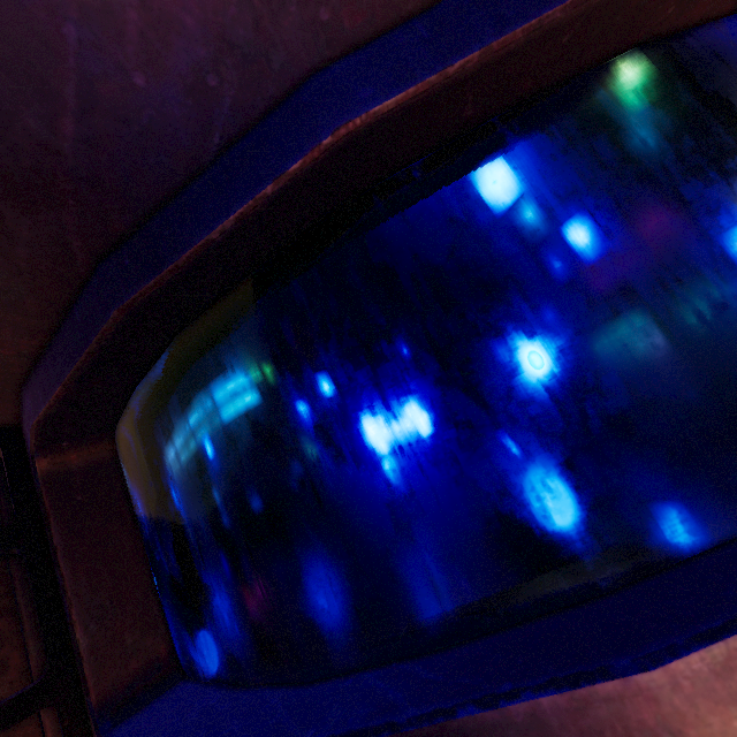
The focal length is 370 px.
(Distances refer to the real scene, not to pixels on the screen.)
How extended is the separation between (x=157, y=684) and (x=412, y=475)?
1.36 m

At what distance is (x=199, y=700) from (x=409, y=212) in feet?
5.04

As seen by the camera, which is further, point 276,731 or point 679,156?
point 679,156

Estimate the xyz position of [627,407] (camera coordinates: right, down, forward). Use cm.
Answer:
(52, 8, 74)

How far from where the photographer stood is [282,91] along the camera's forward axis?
79 cm

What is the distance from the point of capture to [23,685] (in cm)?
165

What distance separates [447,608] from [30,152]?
127cm

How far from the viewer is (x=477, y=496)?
786 millimetres

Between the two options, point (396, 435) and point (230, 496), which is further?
point (230, 496)

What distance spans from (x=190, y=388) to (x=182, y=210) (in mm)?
515

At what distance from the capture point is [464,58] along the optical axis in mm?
729

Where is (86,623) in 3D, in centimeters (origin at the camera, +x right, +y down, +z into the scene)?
(-103, 93, 134)

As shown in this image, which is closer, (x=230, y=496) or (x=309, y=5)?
(x=309, y=5)

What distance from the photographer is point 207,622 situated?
1.17 meters

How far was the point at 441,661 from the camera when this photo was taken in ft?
2.41

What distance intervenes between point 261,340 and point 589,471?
83 centimetres

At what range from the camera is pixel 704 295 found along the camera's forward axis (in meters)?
0.76

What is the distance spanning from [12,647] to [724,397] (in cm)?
279

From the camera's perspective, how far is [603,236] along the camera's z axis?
81 cm

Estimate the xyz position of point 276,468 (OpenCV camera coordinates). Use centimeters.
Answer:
(-24, 26, 97)

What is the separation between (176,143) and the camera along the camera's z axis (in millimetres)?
805

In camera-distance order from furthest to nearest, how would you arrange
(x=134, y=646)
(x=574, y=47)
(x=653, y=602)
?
1. (x=134, y=646)
2. (x=574, y=47)
3. (x=653, y=602)

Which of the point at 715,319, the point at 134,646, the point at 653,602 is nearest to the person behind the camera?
the point at 653,602
